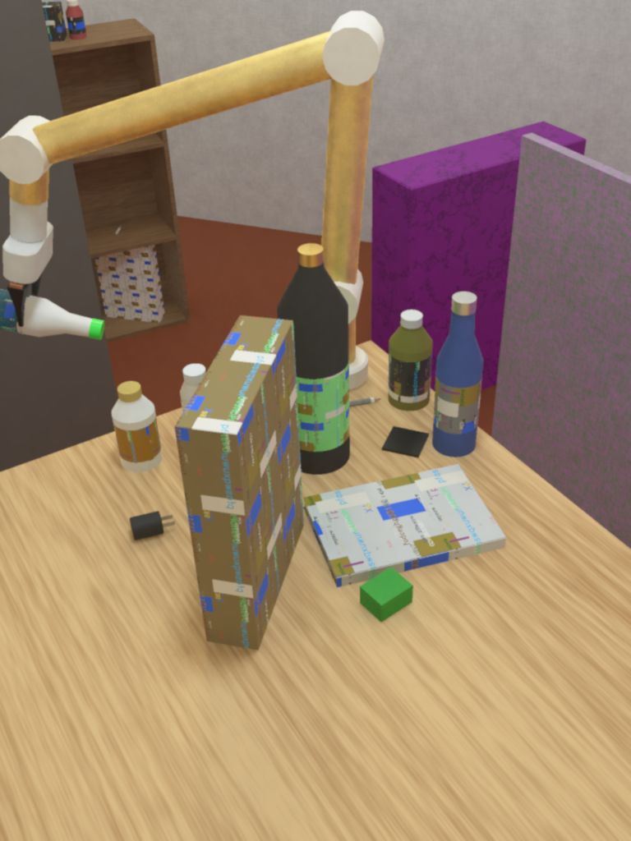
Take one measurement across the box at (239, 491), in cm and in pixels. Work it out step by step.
Actual size ≈ 34.6 cm
Edge pixels: (231, 330), (248, 648)
Size in the image = sqrt((248 - 231)^2 + (648 - 330)^2) = 318 px
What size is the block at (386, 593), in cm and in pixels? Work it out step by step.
Actual size ≈ 5.6 cm
Edge pixels: (365, 607), (407, 580)
Size in the image = sqrt((407 - 365)^2 + (607 - 580)^2) = 50 px
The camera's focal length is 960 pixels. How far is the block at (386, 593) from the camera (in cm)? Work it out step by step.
Depth = focal length * actual size / size in the image = 960 * 5.6 / 50 = 107.5 cm
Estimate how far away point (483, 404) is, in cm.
288.6
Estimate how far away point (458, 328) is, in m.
1.20
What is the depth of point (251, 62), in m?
1.18
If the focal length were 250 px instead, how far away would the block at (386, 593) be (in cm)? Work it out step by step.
Depth = focal length * actual size / size in the image = 250 * 5.6 / 50 = 28.0 cm
